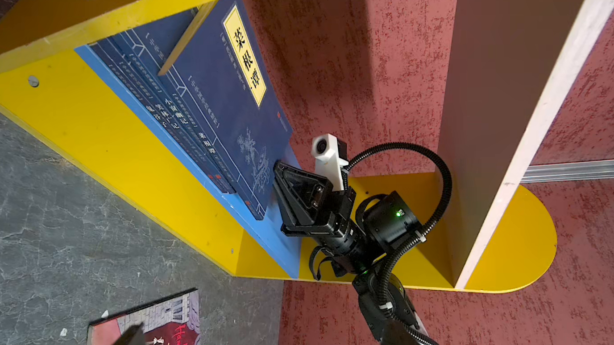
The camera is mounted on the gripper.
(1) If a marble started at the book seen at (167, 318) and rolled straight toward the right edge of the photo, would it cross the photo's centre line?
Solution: yes
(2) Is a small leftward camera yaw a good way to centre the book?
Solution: yes
